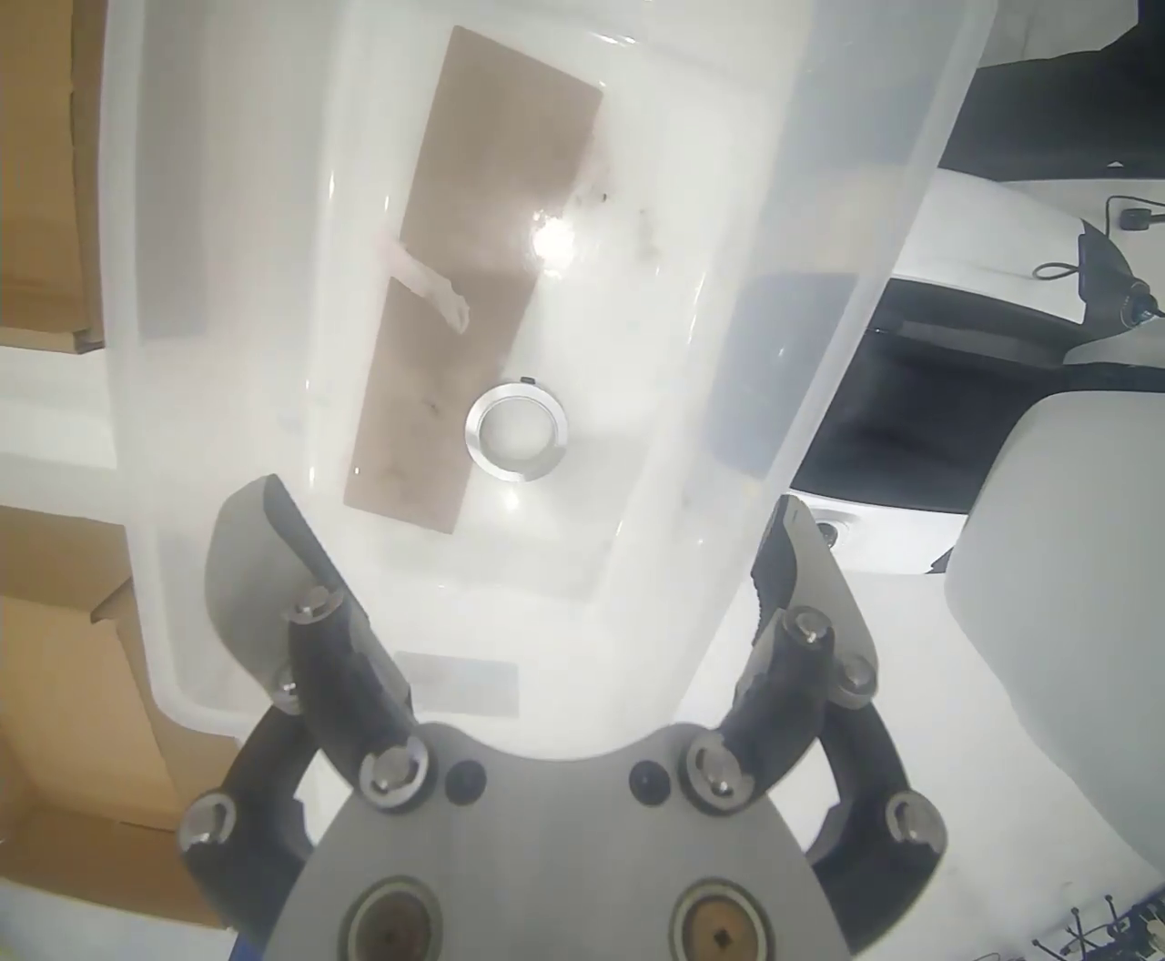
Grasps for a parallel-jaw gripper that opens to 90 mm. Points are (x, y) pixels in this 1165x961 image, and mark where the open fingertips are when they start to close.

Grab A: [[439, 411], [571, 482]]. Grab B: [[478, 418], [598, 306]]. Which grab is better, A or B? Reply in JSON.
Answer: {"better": "A", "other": "finger_hits_object"}

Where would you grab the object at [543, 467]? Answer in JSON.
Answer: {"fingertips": [[446, 418], [591, 440]]}

